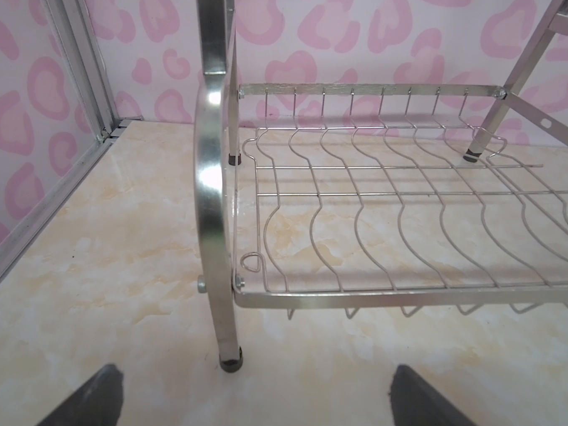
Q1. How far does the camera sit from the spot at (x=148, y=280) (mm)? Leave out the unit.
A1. 223

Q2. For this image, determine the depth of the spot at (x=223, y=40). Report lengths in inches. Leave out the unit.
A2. 5.0

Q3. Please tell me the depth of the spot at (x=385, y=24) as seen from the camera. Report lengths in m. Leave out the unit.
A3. 0.379

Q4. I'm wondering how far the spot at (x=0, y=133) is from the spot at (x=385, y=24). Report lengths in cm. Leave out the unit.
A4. 47.0

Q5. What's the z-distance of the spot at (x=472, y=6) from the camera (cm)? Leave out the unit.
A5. 37.1

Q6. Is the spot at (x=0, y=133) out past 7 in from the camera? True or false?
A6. True.

